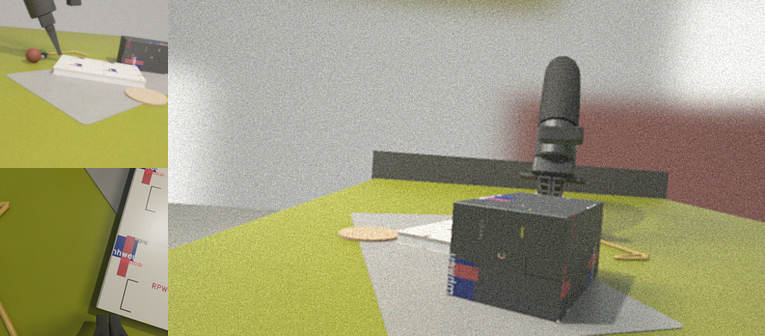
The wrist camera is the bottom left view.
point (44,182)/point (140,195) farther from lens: point (44,182)
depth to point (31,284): 15.6 cm
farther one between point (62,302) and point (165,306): point (62,302)
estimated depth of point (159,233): 14.1 cm
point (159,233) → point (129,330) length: 8.9 cm
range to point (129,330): 14.3 cm
